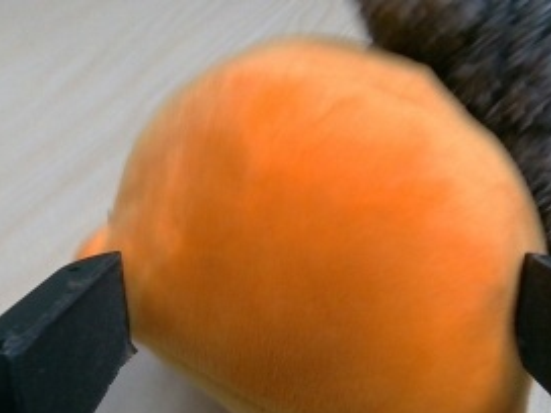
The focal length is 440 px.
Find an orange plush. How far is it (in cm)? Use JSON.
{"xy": [323, 229], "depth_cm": 8.1}
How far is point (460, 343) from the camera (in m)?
0.080
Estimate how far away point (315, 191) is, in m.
0.081
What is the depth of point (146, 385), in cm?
15.7
